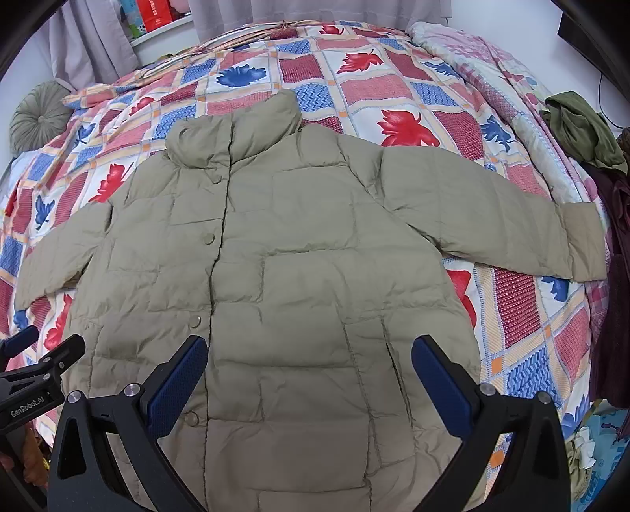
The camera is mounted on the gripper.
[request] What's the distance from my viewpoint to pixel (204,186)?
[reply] Around 32.2 cm.
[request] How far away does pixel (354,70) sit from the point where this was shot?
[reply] It's 42.1 cm away.
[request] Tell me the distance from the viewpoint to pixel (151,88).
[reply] It's about 45.7 cm away.
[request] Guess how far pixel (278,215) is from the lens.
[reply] Around 28.5 cm.
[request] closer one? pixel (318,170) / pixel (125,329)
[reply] Pixel (125,329) is nearer.
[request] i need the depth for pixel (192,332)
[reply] Depth: 23.3 cm.
